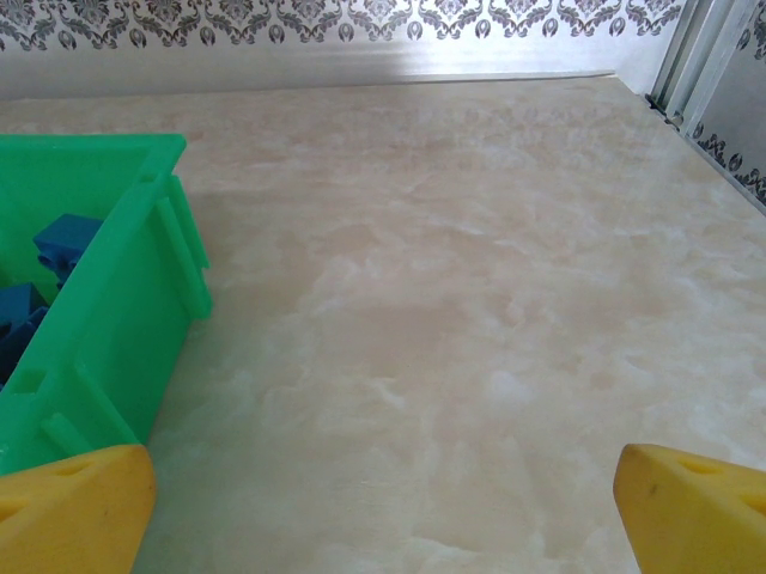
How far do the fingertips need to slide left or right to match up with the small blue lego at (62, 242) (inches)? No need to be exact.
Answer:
left: 5 in
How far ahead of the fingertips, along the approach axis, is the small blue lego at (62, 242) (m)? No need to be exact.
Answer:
about 0.11 m
